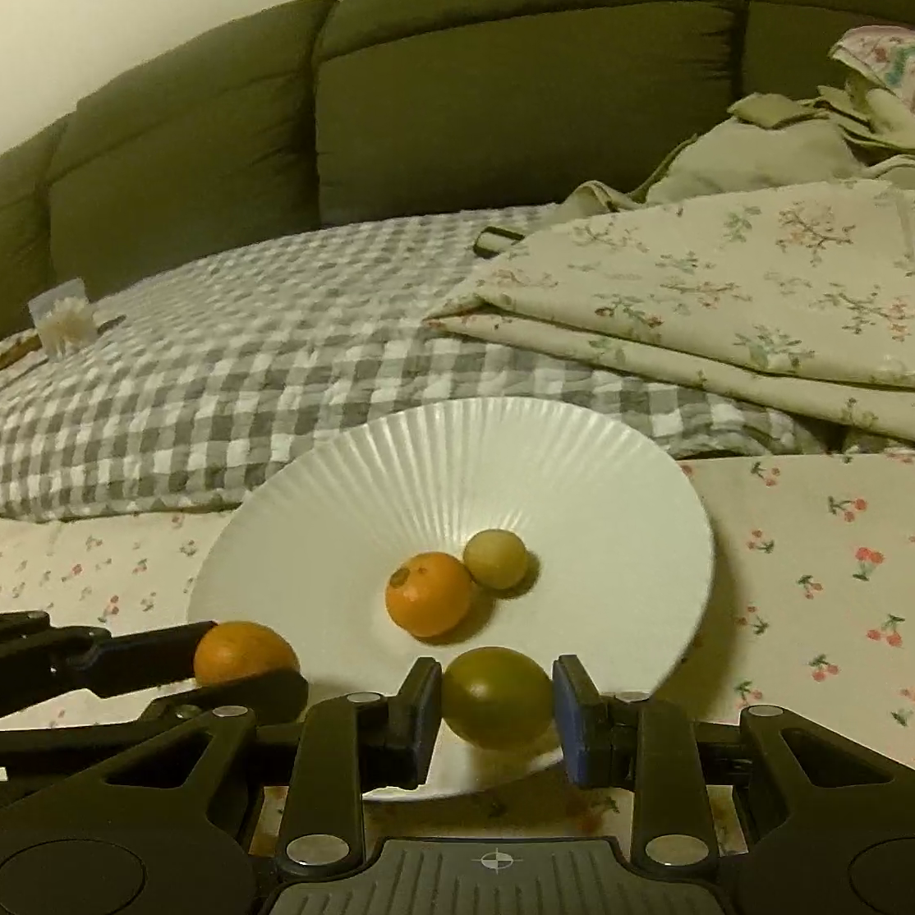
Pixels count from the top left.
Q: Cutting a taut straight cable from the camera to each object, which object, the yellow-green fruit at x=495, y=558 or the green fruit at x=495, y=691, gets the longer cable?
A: the yellow-green fruit
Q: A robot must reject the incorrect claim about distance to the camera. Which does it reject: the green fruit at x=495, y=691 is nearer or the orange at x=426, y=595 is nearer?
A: the orange is nearer
